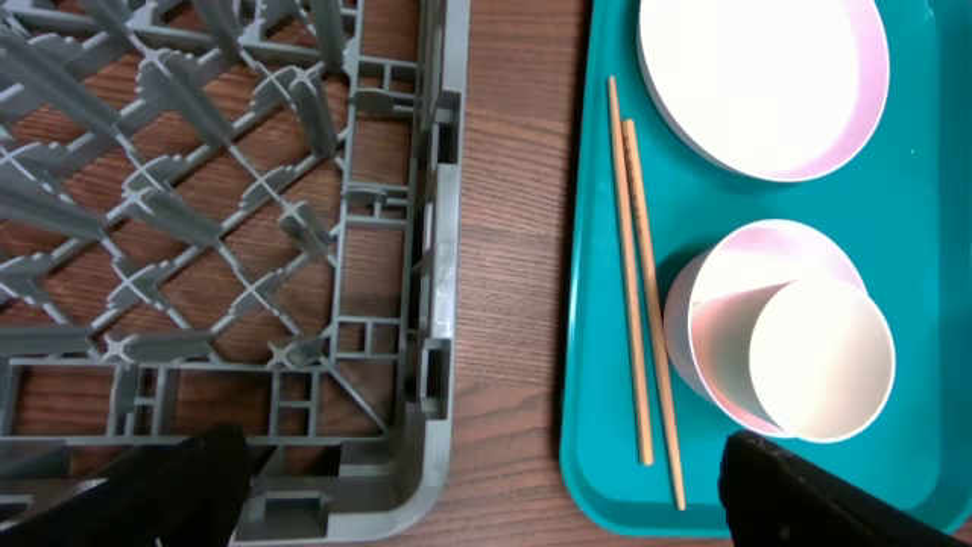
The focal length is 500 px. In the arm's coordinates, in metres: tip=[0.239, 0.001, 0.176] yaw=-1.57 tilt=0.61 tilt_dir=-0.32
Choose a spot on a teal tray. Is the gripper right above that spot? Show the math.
Teal tray: pixel (889, 205)
Where the gripper would land: (432, 393)
Gap right in the image ≈ 0.338 m
Gap up in the image ≈ 0.116 m
Image right, in the arm's axes = (cos(yaw), sin(yaw)) = (cos(-1.57), sin(-1.57)) = (0.001, -1.000)
Image up, in the arm's axes = (-sin(yaw), cos(yaw)) = (1.000, 0.001)
Move = gap right · image right + gap up · image up = 0.338 · (0.001, -1.000) + 0.116 · (1.000, 0.001) = (0.116, -0.338) m
Target = tip + move = (0.239, 0.001) + (0.116, -0.338) = (0.355, -0.337) m
Distance to move = √(0.116² + (-0.338)²) = 0.357 m
Lined up (within 0.02 m)? 0.357 ≥ 0.02, so no
